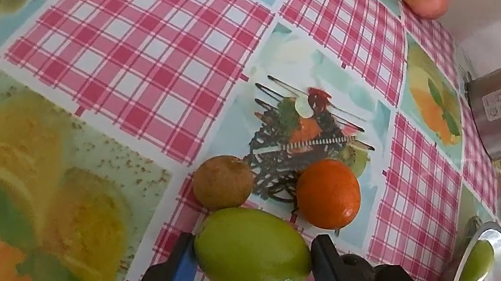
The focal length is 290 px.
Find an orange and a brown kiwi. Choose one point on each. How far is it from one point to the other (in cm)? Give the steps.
Orange: pixel (328, 193), depth: about 13.3 cm
Brown kiwi: pixel (222, 181), depth: about 12.0 cm
Offset in the image plane: about 4.9 cm
Depth offset = 13.3 - 12.0 = 1.3 cm
Straight-line distance = sqrt(offset in the image plane^2 + depth offset^2) = sqrt(4.9^2 + 1.3^2) = 5.1 cm
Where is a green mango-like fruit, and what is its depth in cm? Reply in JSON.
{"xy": [253, 256], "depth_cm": 10.2}
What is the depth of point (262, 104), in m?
0.160
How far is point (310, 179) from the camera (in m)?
0.137
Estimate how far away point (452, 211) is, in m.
0.226
